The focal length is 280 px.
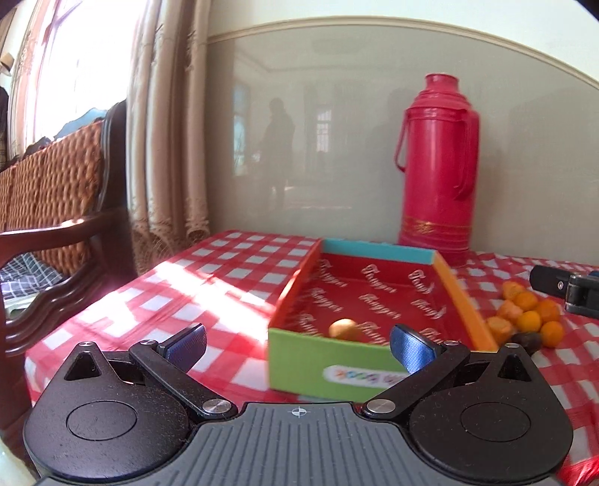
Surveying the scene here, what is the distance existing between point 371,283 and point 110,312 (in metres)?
0.347

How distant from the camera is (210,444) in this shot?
4.6 centimetres

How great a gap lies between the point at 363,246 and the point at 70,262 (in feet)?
2.598

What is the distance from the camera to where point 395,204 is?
589mm

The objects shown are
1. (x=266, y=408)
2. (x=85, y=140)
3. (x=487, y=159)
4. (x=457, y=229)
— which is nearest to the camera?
(x=266, y=408)

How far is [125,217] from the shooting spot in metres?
0.634

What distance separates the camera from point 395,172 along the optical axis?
56.9 cm

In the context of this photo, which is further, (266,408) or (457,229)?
(457,229)

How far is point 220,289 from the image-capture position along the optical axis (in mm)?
361

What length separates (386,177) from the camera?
57.8cm

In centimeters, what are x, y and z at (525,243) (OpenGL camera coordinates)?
(55.5, 3.5, -52.2)

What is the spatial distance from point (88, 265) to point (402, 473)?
80.5 centimetres

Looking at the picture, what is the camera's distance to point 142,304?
12.06 inches

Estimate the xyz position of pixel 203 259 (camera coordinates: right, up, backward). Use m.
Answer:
(-0.163, -0.003, -0.463)

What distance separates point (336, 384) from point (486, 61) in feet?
2.395

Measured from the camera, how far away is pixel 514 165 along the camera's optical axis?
48.1 cm

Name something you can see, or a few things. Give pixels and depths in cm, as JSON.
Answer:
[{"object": "tablecloth", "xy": [209, 291], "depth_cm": 35.1}, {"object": "shallow cardboard box", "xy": [460, 295], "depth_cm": 24.4}, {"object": "tall red thermos", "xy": [436, 168], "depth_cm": 41.2}]

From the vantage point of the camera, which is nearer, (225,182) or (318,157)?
(318,157)
